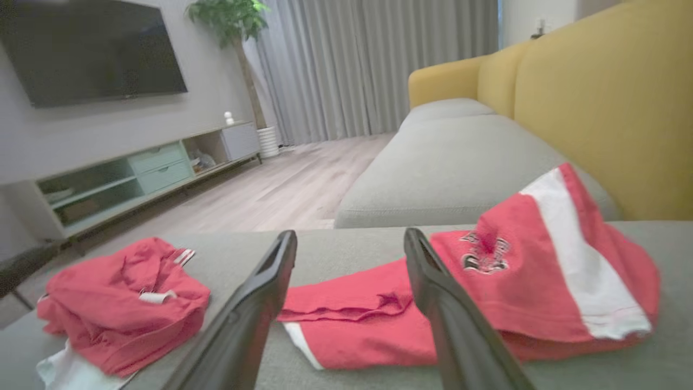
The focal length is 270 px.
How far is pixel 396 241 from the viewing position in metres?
0.36

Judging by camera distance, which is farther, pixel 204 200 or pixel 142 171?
pixel 204 200

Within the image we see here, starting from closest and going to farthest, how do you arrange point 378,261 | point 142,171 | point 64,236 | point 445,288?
point 445,288, point 378,261, point 64,236, point 142,171

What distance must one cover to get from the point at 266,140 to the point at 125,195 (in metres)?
1.62

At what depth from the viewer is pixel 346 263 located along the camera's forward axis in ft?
1.07

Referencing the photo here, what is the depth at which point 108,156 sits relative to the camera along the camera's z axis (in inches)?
70.11

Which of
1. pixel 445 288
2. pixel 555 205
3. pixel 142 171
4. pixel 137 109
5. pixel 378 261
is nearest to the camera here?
pixel 445 288

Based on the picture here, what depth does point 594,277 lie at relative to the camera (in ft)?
0.59

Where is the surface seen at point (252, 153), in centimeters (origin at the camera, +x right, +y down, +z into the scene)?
(-102.7, -69.0, 288.4)

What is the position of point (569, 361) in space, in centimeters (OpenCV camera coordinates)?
(15.0, 9.8, 17.4)

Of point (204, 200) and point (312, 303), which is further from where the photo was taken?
point (204, 200)

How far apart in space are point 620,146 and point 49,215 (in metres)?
2.42

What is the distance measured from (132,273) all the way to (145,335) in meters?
0.12

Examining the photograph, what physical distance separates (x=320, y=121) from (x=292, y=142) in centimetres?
55.3

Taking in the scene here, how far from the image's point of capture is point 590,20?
68.6 centimetres

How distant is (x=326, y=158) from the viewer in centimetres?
273.9

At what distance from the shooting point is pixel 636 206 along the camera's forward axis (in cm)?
46.5

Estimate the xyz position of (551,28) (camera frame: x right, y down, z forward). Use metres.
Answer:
(1.193, -1.097, 1.489)

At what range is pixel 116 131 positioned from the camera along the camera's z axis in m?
1.98

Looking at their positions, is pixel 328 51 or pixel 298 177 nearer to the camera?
pixel 298 177

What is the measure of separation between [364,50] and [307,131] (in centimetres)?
126.8

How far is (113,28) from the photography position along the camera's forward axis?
1865 millimetres

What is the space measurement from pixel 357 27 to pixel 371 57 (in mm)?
372
